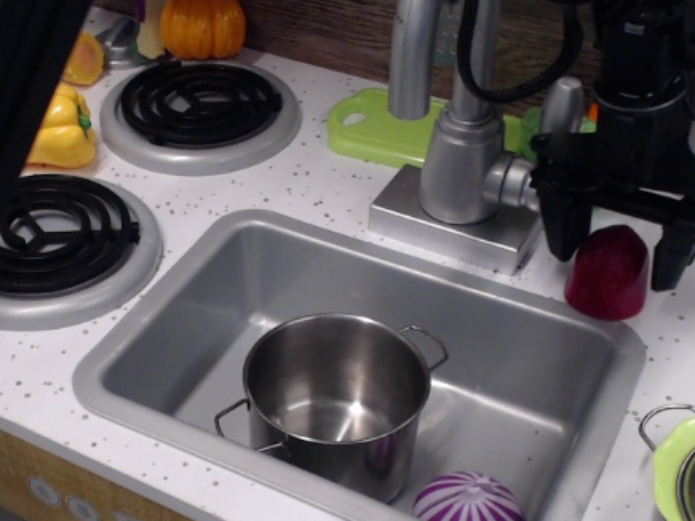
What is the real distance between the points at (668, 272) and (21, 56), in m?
0.396
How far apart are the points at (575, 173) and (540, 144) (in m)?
0.025
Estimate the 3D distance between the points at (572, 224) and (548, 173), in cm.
3.4
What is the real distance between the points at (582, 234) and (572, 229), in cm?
1.7
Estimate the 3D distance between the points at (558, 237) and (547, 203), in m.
0.022
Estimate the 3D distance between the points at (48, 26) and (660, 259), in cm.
38.7
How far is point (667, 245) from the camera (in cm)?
47.2
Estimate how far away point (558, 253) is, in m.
0.525
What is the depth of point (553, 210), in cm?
50.4
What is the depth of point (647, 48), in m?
0.413
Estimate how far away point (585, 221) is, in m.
0.528
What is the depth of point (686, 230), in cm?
45.9
